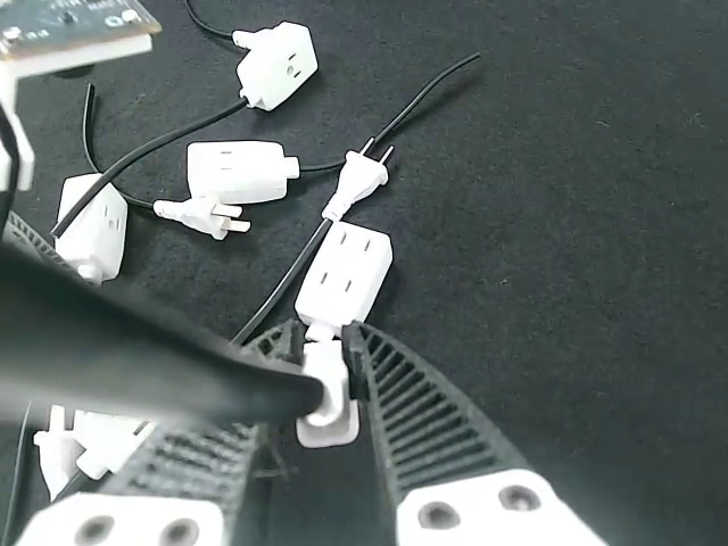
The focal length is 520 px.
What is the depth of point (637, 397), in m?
0.208
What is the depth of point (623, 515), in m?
0.188
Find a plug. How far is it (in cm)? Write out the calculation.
Pixel: (206, 212)
Opposite edges: (196, 230), (207, 198)
Apparent span = sqrt((207 - 196)^2 + (230 - 198)^2) = 34 px
Actual span: about 1.8 cm
Distance = focal length * actual span / apparent span = 520 * 1.8 / 34 = 27.5 cm
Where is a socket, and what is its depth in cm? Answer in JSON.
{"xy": [92, 228], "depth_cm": 24.7}
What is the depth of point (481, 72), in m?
0.310
